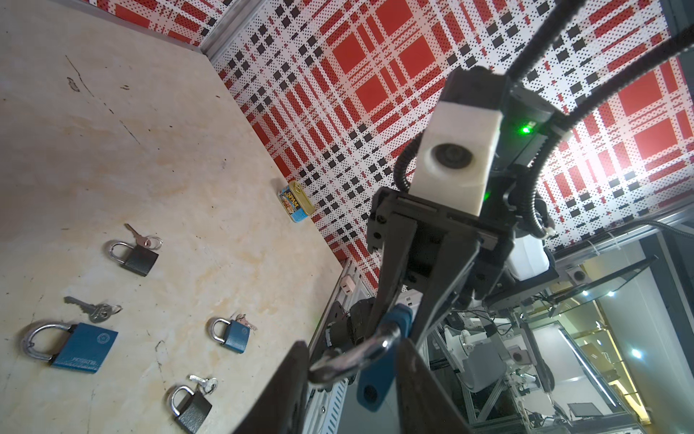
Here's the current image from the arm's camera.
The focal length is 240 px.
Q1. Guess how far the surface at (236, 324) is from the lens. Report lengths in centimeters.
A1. 38.4 centimeters

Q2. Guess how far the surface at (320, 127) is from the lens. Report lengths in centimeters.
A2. 73.9 centimeters

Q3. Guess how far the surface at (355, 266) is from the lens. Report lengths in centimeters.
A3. 85.6 centimeters

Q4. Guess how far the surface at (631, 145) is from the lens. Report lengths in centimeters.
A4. 60.0 centimeters

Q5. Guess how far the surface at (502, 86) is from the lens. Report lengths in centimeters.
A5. 11.3 centimeters

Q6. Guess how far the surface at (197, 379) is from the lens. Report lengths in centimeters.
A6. 31.7 centimeters

